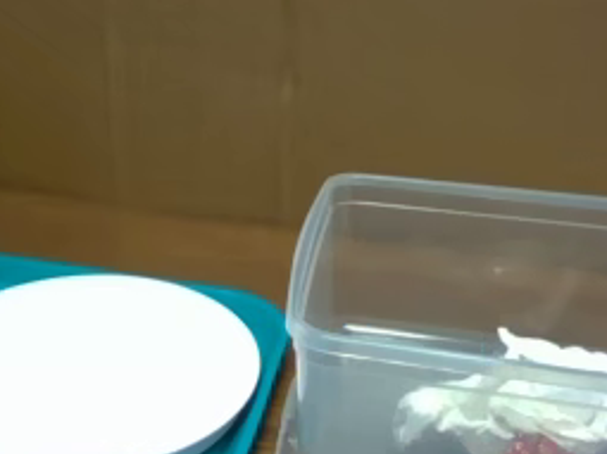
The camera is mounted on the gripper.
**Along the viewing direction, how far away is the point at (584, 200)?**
~447 millimetres

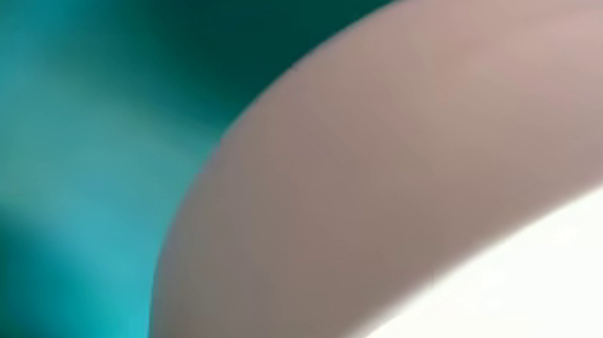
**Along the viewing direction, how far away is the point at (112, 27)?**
~143 millimetres

